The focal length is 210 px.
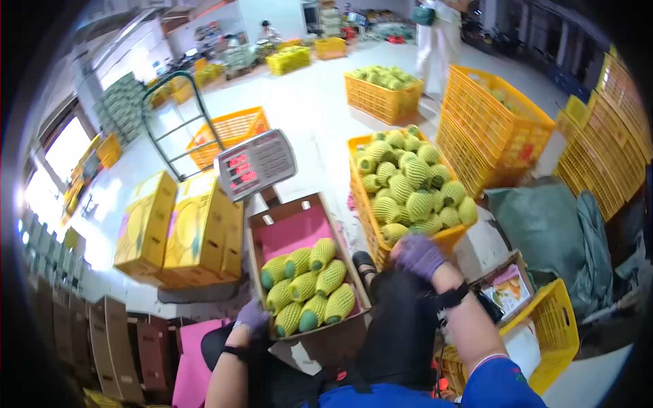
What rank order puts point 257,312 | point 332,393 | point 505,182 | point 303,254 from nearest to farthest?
point 332,393, point 257,312, point 303,254, point 505,182

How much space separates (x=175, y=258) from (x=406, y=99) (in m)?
1.710

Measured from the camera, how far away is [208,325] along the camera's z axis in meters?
0.598

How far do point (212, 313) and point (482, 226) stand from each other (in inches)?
60.07

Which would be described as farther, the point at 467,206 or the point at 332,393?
the point at 467,206

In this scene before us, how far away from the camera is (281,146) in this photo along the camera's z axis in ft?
1.968

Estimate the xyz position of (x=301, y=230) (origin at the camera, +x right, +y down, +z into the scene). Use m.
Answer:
(-0.134, 0.062, 0.718)

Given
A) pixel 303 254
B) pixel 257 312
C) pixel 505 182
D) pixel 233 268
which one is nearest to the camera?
pixel 257 312

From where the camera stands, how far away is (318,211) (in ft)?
2.401

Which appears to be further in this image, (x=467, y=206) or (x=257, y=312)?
(x=467, y=206)

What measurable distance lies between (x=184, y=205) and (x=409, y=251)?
837 mm

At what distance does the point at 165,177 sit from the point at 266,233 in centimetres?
55.7

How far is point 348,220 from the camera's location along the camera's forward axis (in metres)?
1.061

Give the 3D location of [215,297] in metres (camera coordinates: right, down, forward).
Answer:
(-0.581, 0.399, 0.794)

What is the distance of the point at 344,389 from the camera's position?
1.079 feet

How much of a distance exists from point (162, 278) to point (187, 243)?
28.0 cm

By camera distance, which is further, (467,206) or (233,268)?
(233,268)

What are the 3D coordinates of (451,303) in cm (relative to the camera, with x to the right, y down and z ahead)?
(20.6, 16.9, 32.3)

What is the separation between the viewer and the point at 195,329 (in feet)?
1.914

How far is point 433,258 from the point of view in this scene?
1.180 ft

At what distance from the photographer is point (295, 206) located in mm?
724

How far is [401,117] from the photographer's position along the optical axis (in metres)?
1.455

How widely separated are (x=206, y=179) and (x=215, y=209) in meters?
0.179
